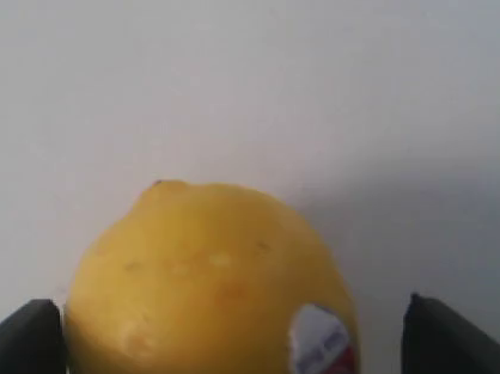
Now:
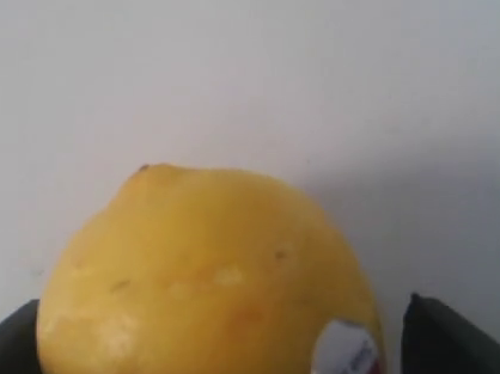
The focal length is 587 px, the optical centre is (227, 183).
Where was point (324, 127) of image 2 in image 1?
[310, 159]
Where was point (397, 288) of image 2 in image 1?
[377, 304]
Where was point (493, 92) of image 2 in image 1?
[461, 126]
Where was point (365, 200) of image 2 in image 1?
[347, 224]
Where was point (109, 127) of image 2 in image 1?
[117, 161]
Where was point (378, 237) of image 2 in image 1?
[359, 258]
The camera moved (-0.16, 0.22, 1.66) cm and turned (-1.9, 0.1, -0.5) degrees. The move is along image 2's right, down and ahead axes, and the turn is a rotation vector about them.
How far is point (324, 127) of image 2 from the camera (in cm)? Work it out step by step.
Same point in image 1: (310, 159)
Lens distortion: small
Corrected for the turn = (310, 159) rotated by (1.9, -0.1, 0.5) degrees = (309, 140)
Disparity in x = 309 - 324 = -15 px
Pixels from centre = 309 - 227 = 82 px
Depth = (focal length * move right - pixels from centre * move ahead) / disparity = (587 * (-0.16) - 82 * 1.66) / (-15) = (-93.92 - 136.12) / (-15) = -230.04 / (-15) = 15.3 cm
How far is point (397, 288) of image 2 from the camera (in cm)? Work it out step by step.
Same point in image 1: (377, 304)
Lens distortion: small
Corrected for the turn = (377, 304) rotated by (1.9, -0.1, 0.5) degrees = (374, 285)
Disparity in x = 374 - 397 = -23 px
Pixels from centre = 374 - 227 = 147 px
Depth = (focal length * move right - pixels from centre * move ahead) / disparity = (587 * (-0.16) - 147 * 1.66) / (-23) = (-93.92 - 244.02) / (-23) = -337.94 / (-23) = 14.7 cm
